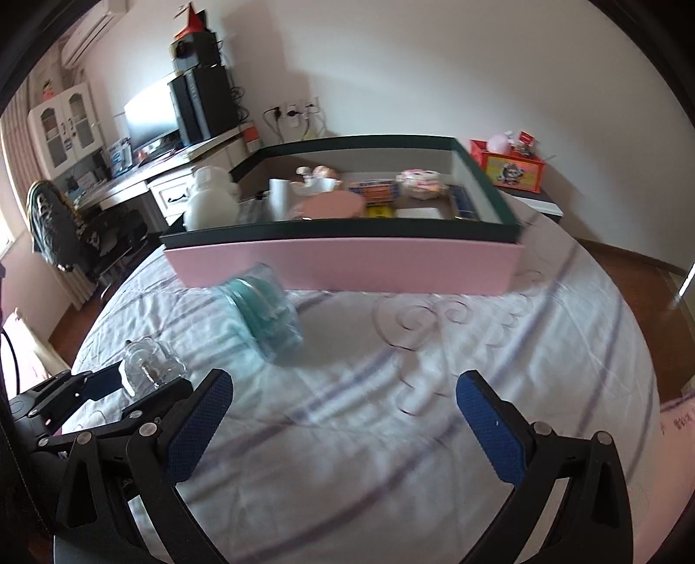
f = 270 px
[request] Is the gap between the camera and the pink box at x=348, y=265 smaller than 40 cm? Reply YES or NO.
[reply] YES
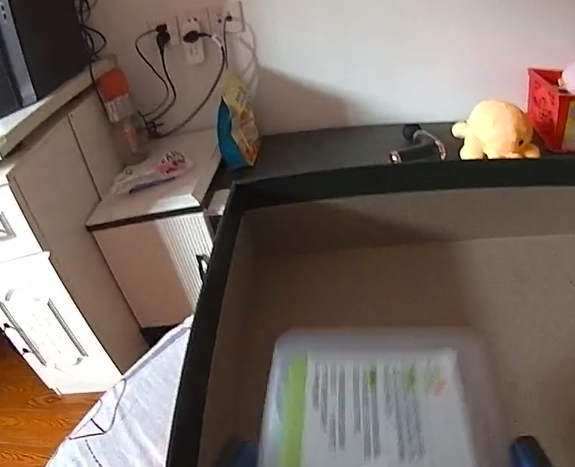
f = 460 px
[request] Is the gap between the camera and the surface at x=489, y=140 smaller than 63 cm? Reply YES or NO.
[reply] NO
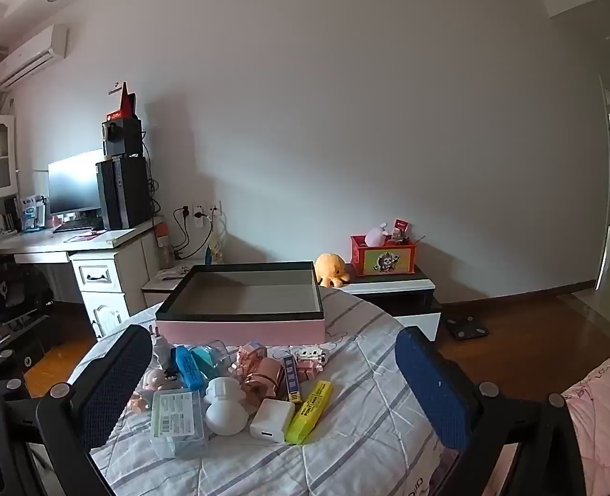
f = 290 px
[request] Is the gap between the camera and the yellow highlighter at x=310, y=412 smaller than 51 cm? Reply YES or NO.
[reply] YES
